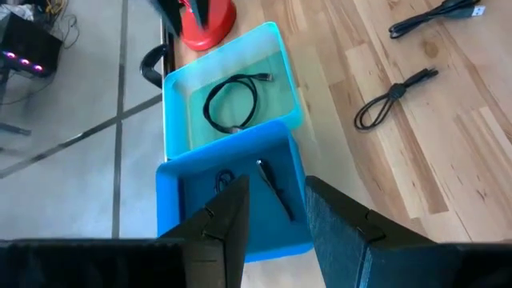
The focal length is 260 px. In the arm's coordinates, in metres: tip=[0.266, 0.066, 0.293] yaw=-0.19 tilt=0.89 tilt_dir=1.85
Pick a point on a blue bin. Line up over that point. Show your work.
Blue bin: pixel (280, 237)
Spot straight below the gripper: (373, 238)
Error right in the picture ≈ -0.131 m
Error up in the picture ≈ 0.007 m
Picture right, in the arm's axes = (cos(yaw), sin(yaw)) = (cos(-0.19), sin(-0.19)) = (0.982, -0.189)
Picture up, in the arm's axes = (-sin(yaw), cos(yaw)) = (0.189, 0.982)
Move = error right · picture right + error up · picture up = -0.131 · (0.982, -0.189) + 0.007 · (0.189, 0.982) = (-0.127, 0.032) m
New position = tip + move = (0.266, 0.066) + (-0.127, 0.032) = (0.139, 0.098) m
Distance to move = √((-0.127)² + 0.032²) = 0.131 m
Lined up already (within 0.02 m)? 0.131 ≥ 0.02, so no
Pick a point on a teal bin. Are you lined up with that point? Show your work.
Teal bin: pixel (253, 55)
Spot straight below the gripper: (373, 238)
Error right in the picture ≈ -0.157 m
Error up in the picture ≈ 0.345 m
Picture right, in the arm's axes = (cos(yaw), sin(yaw)) = (cos(-0.19), sin(-0.19)) = (0.982, -0.189)
Picture up, in the arm's axes = (-sin(yaw), cos(yaw)) = (0.189, 0.982)
Move = error right · picture right + error up · picture up = -0.157 · (0.982, -0.189) + 0.345 · (0.189, 0.982) = (-0.089, 0.368) m
New position = tip + move = (0.266, 0.066) + (-0.089, 0.368) = (0.177, 0.434) m
Distance to move = √((-0.089)² + 0.368²) = 0.379 m
Lined up (within 0.02 m)? 0.379 ≥ 0.02, so no
